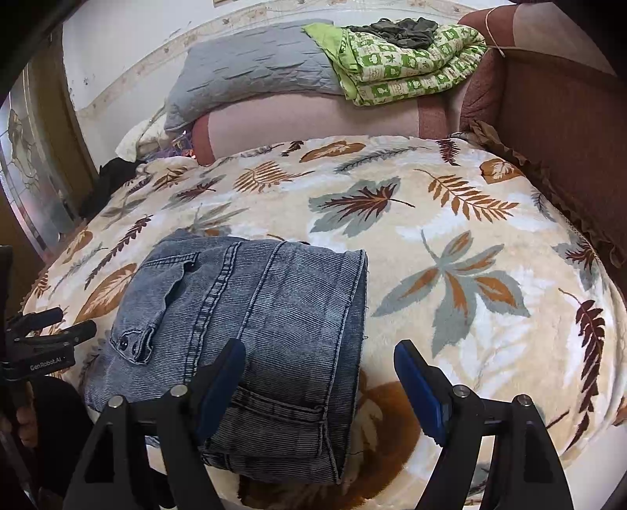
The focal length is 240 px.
Check whether the spot at 359,382 lies at a greater depth than the spot at 192,115. (yes/no)
no
Work out which of the spot at 481,162 and the spot at 501,399 is closer to the camera.
the spot at 501,399
how much farther is the spot at 286,196 compared to the spot at 173,333
Give it in centimeters.
around 22.1 cm
How far away from the viewer does the spot at 342,260 sit? Give it in centimeters.
around 18.6 cm
Can you measure the spot at 342,260 to the spot at 286,196? Give it in centimeters.
around 23.4 cm
